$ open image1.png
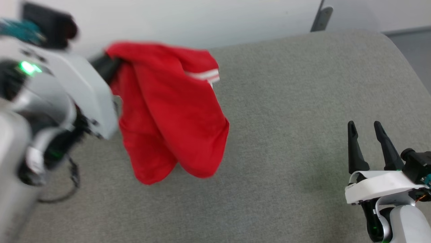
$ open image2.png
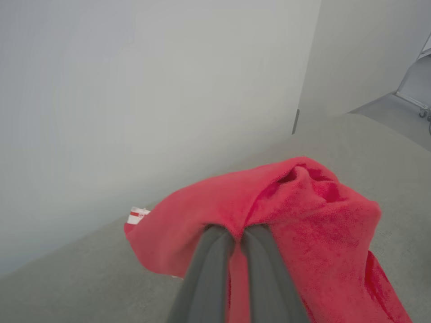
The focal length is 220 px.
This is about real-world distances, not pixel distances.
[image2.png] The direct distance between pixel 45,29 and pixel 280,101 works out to 51 centimeters.
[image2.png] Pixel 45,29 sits 29 centimeters from the camera.
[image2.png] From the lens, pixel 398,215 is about 37 centimeters away.
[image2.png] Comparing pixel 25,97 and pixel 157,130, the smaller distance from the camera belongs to pixel 25,97.
